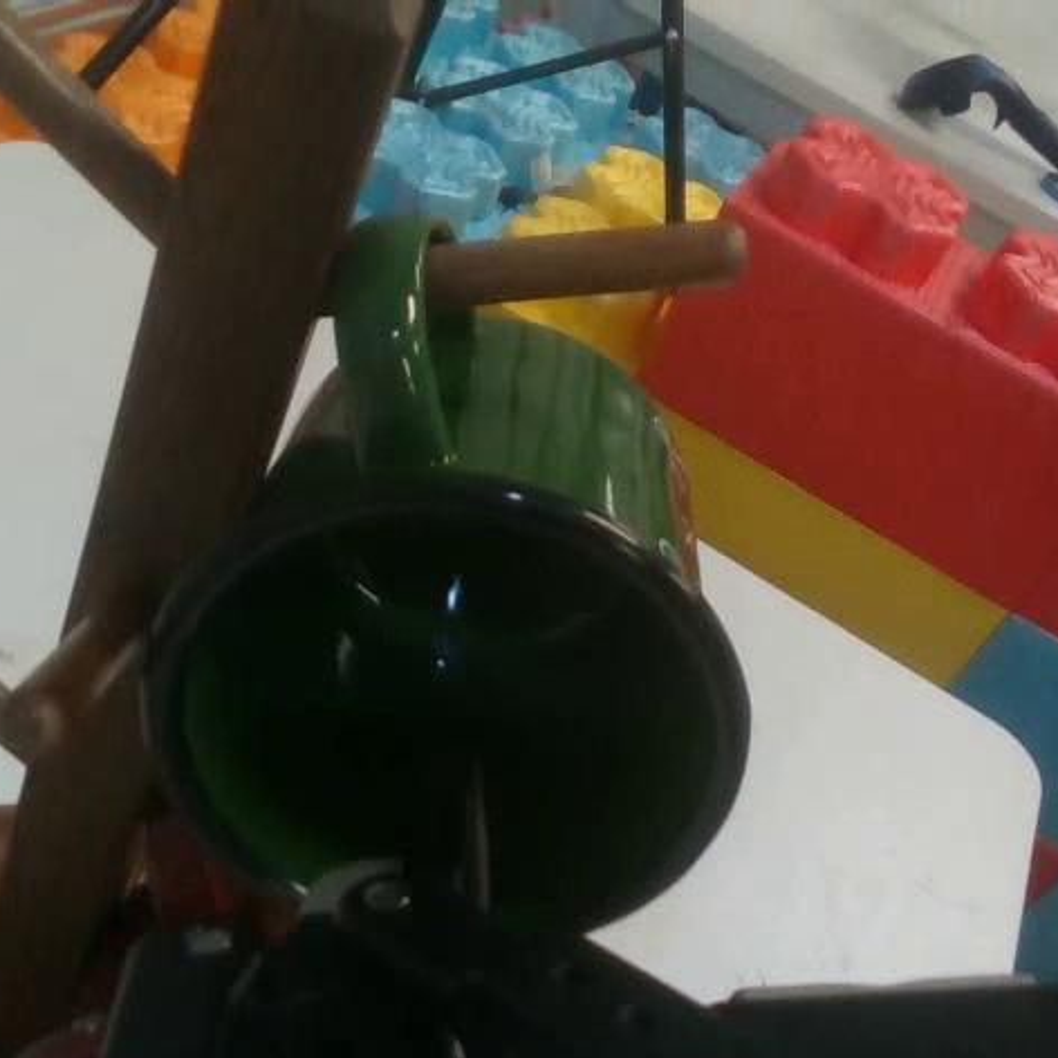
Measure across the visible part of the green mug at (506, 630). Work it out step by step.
Actual span ≈ 8.1 cm
Endpoints: (256, 504), (746, 752)
Apparent span = √((746 - 256)² + (752 - 504)²) = 549 px
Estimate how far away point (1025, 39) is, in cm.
175.3
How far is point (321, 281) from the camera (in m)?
0.195
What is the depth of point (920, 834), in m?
0.566
